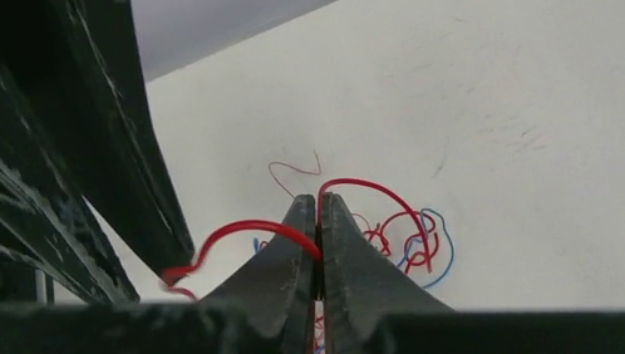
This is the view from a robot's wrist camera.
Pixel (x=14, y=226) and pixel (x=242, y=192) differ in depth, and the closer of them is pixel (x=14, y=226).
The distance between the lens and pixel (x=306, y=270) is 3.7 inches.
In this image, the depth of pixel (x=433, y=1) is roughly 24.1 inches.
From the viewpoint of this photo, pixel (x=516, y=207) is 18.7 inches away.
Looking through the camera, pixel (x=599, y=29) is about 21.4 inches away.
